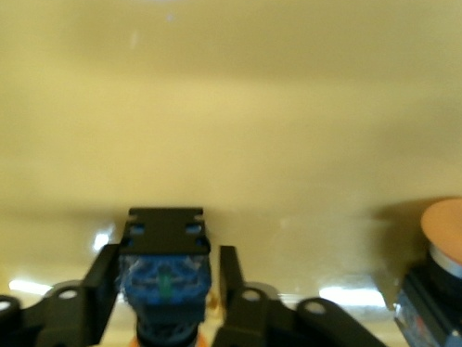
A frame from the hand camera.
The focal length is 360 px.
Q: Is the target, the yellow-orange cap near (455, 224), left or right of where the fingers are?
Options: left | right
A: right
